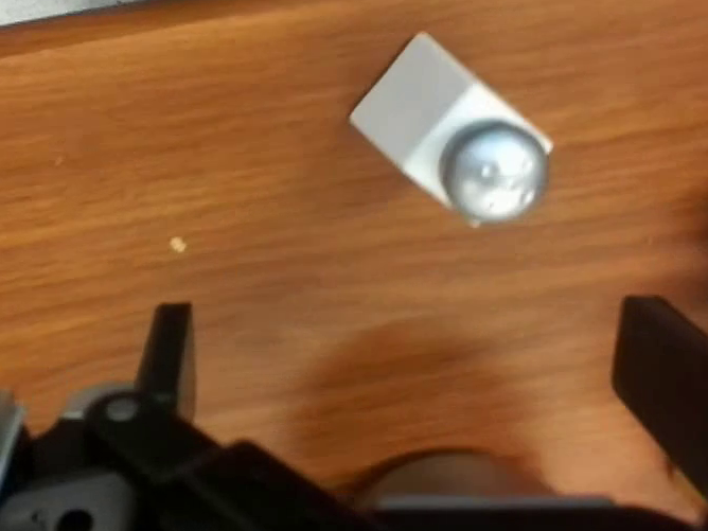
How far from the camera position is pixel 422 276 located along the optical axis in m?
0.278

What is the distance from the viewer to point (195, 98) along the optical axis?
24.2 cm

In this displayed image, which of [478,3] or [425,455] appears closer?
[478,3]

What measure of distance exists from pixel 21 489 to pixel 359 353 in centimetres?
19.3

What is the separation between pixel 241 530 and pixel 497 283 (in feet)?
0.692

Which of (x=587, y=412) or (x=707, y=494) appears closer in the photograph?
(x=707, y=494)

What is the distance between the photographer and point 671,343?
0.490 ft

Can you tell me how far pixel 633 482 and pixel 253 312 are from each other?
0.172 meters

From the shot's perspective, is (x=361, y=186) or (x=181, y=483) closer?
(x=181, y=483)

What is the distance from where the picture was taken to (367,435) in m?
0.303

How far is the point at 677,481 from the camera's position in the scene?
32.5 centimetres

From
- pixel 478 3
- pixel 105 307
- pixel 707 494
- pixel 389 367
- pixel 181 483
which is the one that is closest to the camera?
pixel 181 483

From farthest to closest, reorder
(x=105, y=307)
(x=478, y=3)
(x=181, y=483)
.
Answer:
(x=105, y=307) > (x=478, y=3) > (x=181, y=483)

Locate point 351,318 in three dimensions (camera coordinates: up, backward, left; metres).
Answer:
(-0.019, -0.282, 0.001)

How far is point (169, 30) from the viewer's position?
23.3 centimetres

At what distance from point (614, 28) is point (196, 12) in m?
0.131

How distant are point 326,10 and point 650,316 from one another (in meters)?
0.137

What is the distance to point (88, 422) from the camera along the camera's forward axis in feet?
0.357

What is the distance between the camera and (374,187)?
0.263 meters

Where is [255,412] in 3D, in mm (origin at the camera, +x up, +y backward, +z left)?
(-56, -292, 37)

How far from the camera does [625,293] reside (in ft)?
0.956

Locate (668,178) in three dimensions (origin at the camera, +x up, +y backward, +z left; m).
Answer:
(0.030, -0.276, -0.106)

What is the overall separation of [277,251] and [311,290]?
19mm
